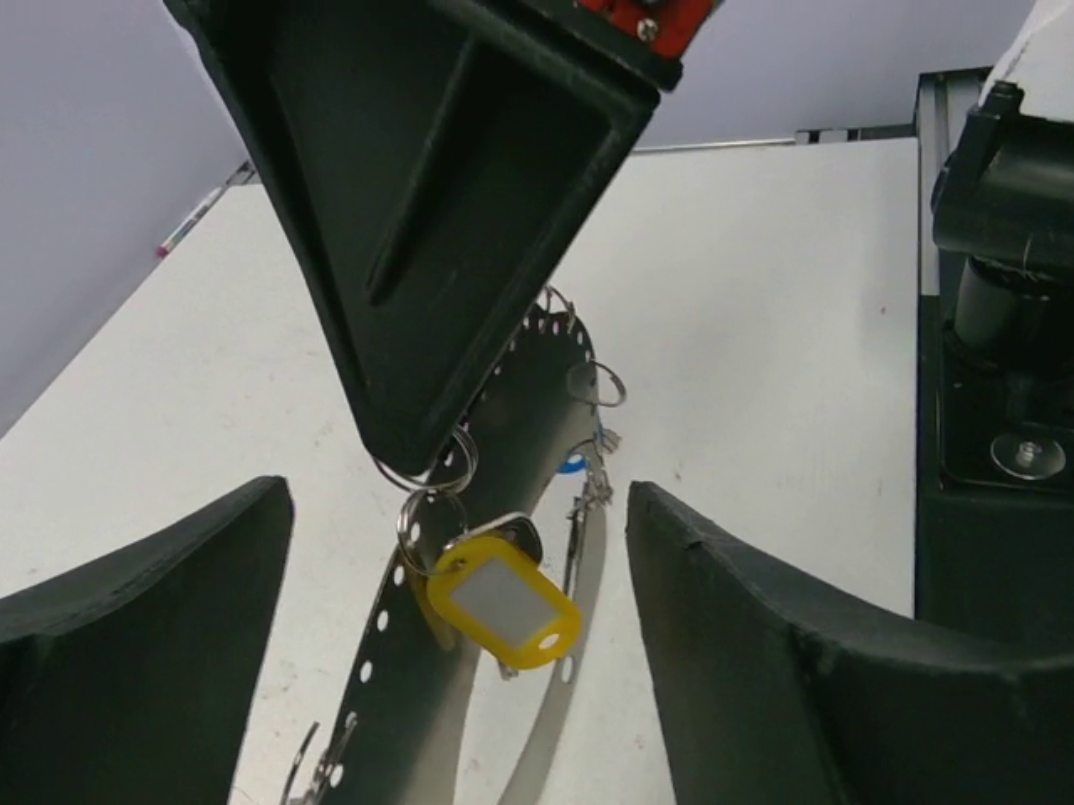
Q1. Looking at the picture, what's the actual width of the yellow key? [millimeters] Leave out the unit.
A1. 20

